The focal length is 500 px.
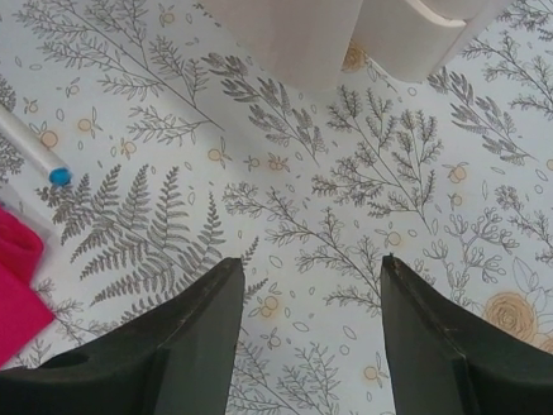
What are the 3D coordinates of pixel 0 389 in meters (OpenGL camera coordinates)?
(-0.023, -0.015, -0.044)

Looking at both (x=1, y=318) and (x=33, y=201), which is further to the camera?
(x=33, y=201)

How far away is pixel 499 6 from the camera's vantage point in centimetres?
33.7

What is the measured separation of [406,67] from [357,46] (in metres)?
0.045

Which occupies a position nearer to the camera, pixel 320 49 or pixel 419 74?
pixel 320 49

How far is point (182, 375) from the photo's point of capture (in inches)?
3.36

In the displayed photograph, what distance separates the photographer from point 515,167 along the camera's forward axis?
1.154ft

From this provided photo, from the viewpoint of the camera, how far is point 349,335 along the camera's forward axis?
32.2 cm

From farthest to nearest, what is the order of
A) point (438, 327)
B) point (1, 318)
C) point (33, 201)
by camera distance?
point (33, 201) → point (1, 318) → point (438, 327)

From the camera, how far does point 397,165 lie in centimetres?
34.7

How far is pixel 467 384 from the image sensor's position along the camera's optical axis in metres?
0.065

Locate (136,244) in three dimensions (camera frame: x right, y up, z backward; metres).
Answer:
(-0.090, -0.024, -0.328)

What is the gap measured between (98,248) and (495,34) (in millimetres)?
330

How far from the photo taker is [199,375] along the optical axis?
9.7 cm

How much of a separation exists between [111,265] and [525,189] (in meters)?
0.291

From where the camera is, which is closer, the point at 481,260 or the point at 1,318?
the point at 1,318

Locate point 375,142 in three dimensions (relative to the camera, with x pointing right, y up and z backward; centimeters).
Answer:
(7.1, 4.6, -35.0)

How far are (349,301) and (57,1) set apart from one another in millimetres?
292

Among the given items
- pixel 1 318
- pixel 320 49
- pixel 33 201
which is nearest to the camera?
pixel 320 49

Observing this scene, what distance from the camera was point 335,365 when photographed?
0.318m

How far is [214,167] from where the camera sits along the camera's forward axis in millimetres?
341

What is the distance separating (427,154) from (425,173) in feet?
0.047

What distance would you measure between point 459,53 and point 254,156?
177 millimetres
